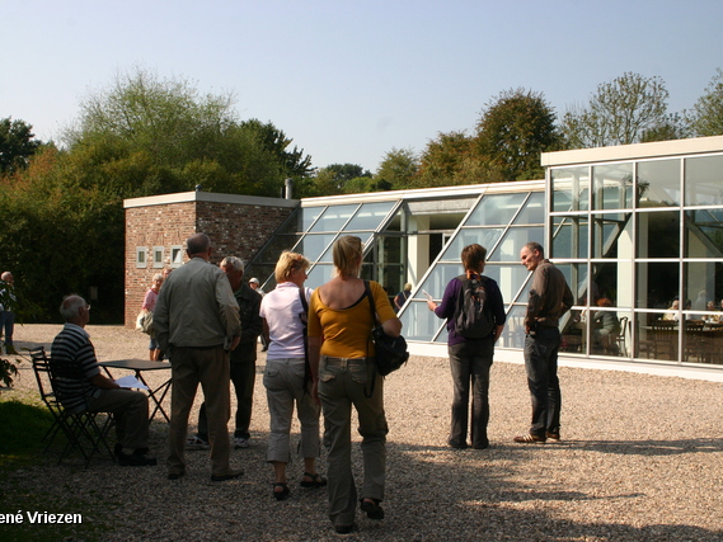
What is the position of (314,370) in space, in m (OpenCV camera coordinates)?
(-0.30, 0.64, 4.87)

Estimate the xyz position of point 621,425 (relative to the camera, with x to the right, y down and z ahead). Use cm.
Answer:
(267, 159, 774)

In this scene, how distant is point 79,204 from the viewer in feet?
88.3

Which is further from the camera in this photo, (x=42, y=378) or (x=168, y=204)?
(x=168, y=204)

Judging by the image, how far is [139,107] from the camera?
38.6 meters

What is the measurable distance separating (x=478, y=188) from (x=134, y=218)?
10.2 metres

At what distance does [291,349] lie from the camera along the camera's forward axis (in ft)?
17.4

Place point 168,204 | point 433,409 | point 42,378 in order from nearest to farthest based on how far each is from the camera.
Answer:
1. point 433,409
2. point 42,378
3. point 168,204

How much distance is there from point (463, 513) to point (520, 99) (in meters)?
39.0

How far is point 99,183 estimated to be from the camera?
29.5 meters

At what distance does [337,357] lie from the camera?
4.49 m

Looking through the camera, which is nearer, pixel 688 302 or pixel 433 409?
pixel 433 409

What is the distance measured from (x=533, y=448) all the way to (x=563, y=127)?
102 ft

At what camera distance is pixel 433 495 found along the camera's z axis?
5.14 metres

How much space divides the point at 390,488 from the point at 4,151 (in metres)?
49.1

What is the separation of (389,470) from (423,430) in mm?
1617

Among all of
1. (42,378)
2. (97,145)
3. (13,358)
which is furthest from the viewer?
(97,145)

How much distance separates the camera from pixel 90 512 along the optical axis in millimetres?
4733

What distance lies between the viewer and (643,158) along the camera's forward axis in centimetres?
1252

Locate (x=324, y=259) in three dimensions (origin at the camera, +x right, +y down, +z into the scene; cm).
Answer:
(-91, -28, 1877)

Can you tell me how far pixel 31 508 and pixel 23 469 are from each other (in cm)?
111

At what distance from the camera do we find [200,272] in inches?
219

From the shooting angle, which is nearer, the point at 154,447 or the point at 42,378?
the point at 154,447
